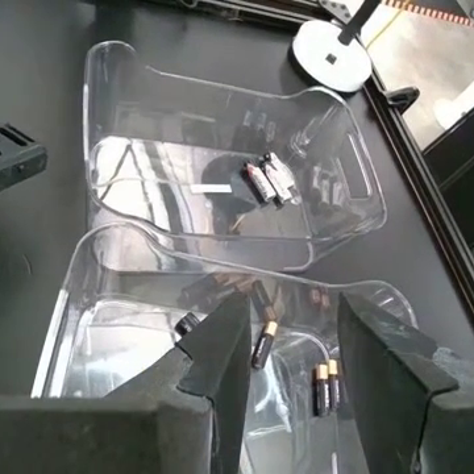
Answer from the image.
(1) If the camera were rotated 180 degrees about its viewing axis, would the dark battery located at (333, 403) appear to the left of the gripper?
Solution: yes
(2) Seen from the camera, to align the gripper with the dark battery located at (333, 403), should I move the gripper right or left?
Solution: right
